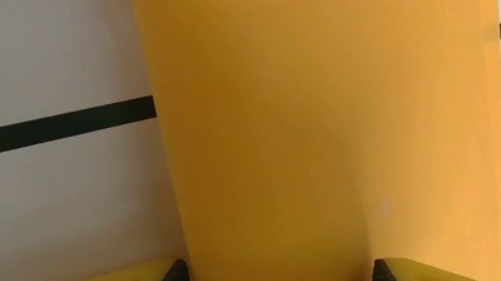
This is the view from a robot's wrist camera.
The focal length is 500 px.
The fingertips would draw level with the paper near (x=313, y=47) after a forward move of 1.8 centimetres.
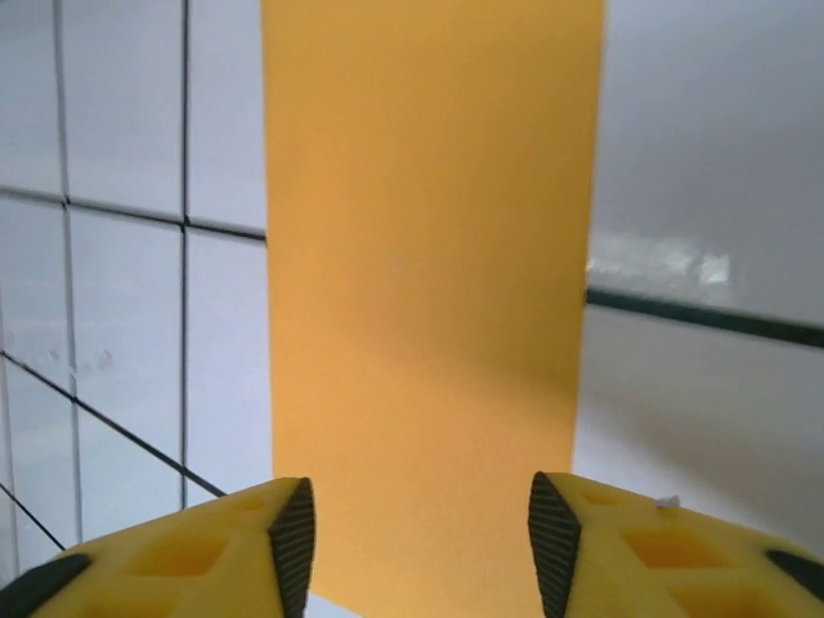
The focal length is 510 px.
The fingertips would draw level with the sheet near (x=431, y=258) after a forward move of 5.3 centimetres.
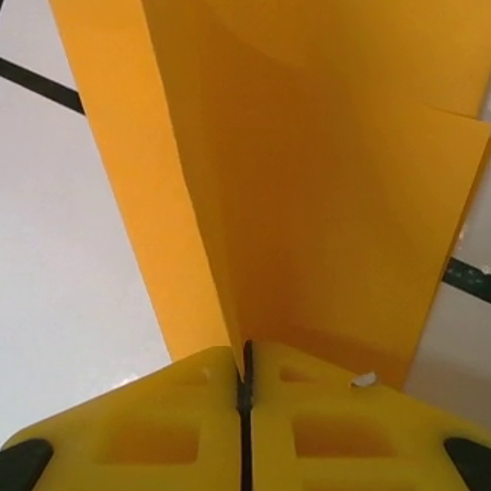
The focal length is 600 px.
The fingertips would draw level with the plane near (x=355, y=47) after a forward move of 2.8 centimetres.
